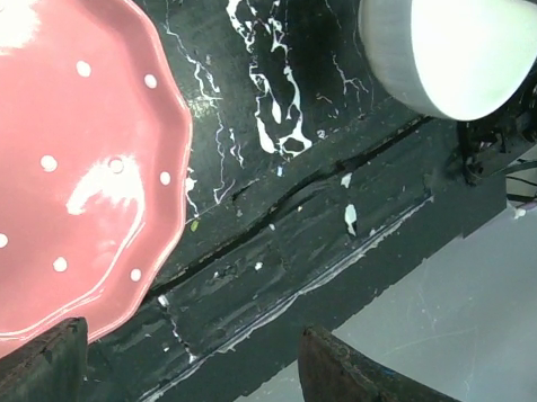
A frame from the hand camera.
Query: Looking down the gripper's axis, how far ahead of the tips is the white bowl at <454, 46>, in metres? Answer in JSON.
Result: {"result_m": 0.17}
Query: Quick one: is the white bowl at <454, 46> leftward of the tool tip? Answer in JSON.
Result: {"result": false}
